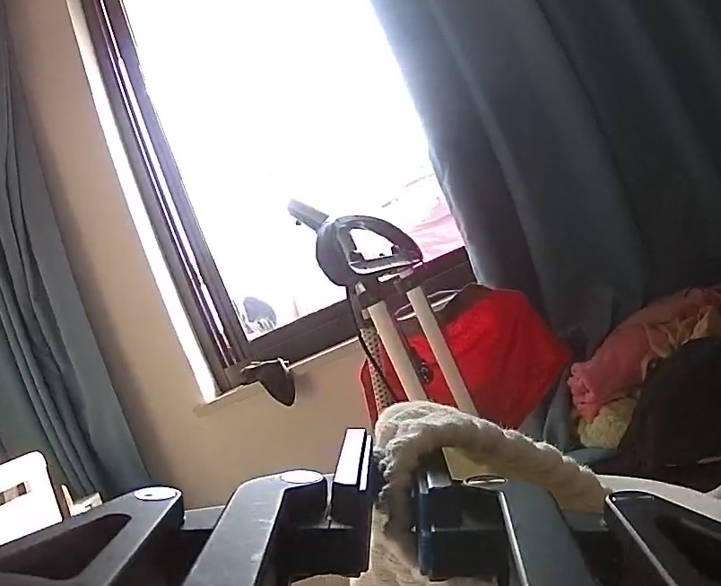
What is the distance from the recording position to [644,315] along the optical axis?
1315 mm

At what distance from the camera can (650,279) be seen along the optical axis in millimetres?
1384

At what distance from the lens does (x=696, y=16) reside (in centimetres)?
131.0

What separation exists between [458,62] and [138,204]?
0.96 metres

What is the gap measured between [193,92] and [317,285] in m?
0.67

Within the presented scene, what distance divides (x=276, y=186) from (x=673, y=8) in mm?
1116

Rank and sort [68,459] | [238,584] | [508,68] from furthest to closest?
[68,459] > [508,68] > [238,584]

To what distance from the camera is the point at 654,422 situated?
97.2 cm

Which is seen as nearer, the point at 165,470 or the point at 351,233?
the point at 351,233

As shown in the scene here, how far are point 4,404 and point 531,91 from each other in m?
1.62

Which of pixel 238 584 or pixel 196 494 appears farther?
pixel 196 494

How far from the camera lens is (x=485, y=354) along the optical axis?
1204mm

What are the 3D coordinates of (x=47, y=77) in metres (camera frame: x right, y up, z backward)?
(-0.950, 0.644, -1.797)

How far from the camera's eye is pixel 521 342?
119.7cm

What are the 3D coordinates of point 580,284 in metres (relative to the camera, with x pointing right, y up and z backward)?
(0.473, 0.019, -1.391)

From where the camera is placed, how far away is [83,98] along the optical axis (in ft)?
5.85

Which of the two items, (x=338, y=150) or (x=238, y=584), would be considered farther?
(x=338, y=150)

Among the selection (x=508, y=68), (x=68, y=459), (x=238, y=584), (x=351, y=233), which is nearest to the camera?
(x=238, y=584)

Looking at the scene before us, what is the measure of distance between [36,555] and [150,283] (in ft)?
5.78

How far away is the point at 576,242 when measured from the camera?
1.40 meters

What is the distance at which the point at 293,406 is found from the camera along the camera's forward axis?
165.4 cm

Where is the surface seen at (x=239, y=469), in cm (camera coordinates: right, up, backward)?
(-31.7, -46.0, -169.2)

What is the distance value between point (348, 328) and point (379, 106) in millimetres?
578
